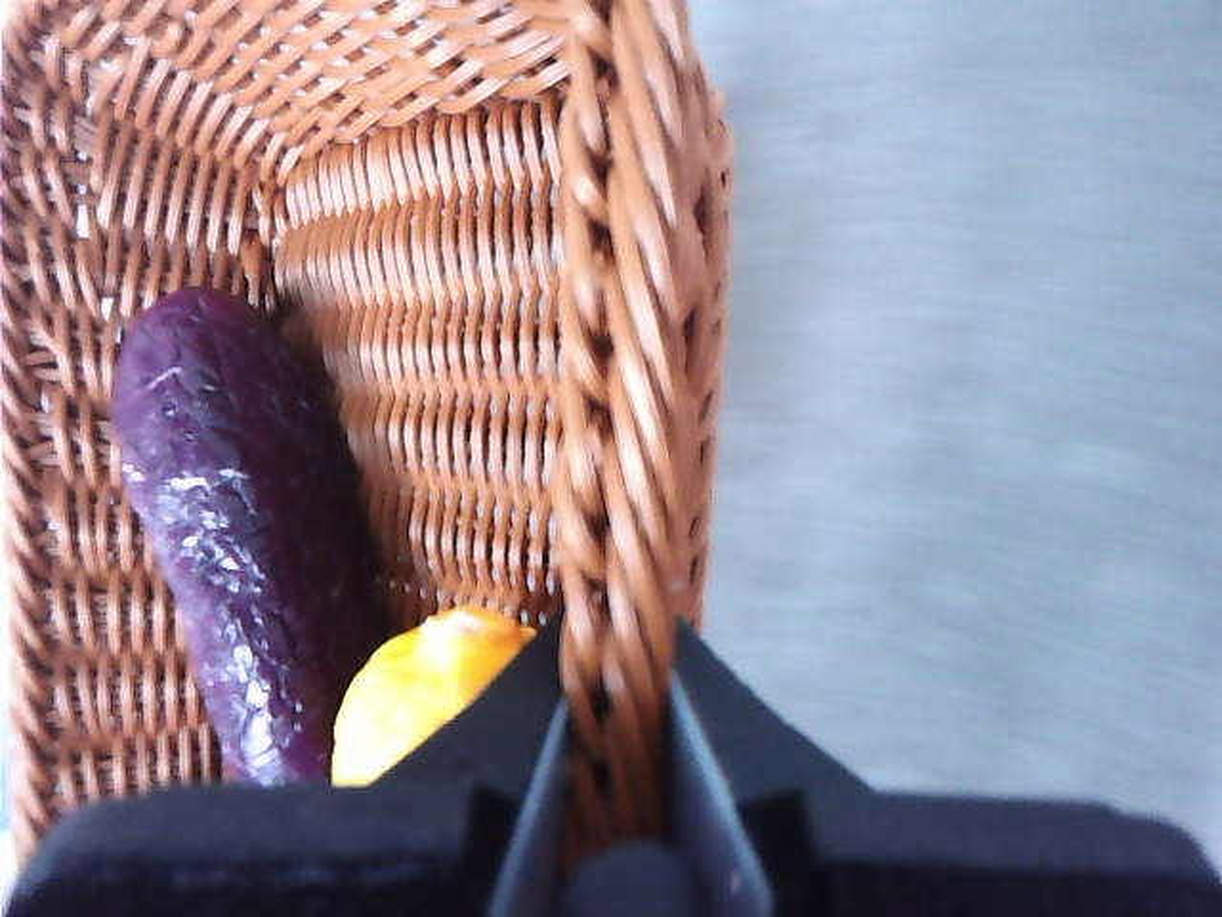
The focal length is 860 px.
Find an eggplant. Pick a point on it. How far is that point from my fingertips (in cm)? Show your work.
Where the fingertips would meet: at (625, 621), depth ≈ 13.4 cm
Eggplant: at (241, 516), depth ≈ 18.6 cm
Forward = object depth - fingertip depth = 18.6 - 13.4 = 5.2 cm
Right of the fingertips ≈ -8.2 cm
Down from the fingertips ≈ -1.3 cm
Total distance = √(forward² + right² + down²) = √(5.2² + (-8.2)² + (-1.3)²) = 9.8 cm
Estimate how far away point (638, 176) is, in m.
0.101
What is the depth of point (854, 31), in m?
0.315
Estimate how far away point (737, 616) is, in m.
0.294
